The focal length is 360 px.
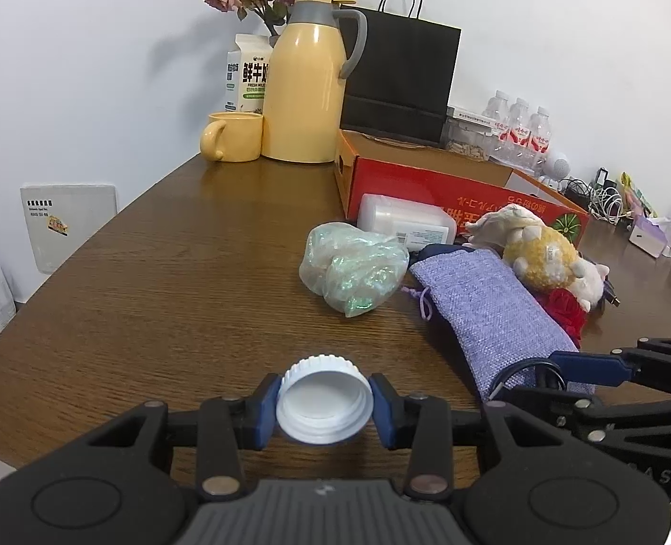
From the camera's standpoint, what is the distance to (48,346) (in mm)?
169

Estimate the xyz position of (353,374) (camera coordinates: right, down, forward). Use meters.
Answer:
(0.007, 0.039, 0.134)

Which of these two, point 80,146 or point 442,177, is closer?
point 442,177

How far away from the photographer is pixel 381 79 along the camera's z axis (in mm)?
650

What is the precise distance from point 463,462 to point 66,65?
1.172 meters

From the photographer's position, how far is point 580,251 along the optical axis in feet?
1.562

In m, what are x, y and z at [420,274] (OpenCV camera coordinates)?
(0.058, 0.001, 0.241)

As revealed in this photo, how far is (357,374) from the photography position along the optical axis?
0.442ft

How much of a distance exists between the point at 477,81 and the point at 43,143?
1229 millimetres

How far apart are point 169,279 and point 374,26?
649 millimetres

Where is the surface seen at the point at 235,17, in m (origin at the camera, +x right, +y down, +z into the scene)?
(-0.227, -0.604, 0.653)

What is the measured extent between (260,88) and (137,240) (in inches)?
17.41

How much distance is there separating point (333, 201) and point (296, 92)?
0.759 feet

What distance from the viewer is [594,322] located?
0.294 m

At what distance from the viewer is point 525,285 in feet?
0.876

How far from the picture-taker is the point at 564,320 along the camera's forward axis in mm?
235

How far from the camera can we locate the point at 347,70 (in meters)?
0.516

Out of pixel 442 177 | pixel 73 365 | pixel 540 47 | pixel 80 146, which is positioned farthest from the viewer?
pixel 80 146

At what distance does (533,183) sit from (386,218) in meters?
0.372

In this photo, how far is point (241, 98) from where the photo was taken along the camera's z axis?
59.7 cm

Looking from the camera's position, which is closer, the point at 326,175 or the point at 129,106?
the point at 326,175

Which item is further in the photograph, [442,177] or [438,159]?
[438,159]

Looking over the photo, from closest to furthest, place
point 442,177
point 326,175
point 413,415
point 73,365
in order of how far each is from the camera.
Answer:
point 413,415, point 73,365, point 442,177, point 326,175
